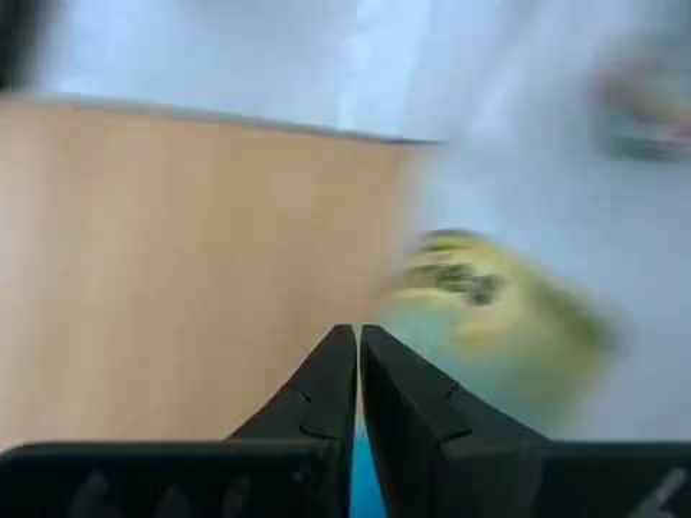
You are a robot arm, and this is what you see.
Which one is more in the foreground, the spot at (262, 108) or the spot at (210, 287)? the spot at (210, 287)
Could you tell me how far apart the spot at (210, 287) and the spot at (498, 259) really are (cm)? 13.3 cm
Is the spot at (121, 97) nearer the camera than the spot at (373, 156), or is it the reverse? the spot at (373, 156)
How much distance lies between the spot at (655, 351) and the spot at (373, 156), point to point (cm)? 15.7 cm
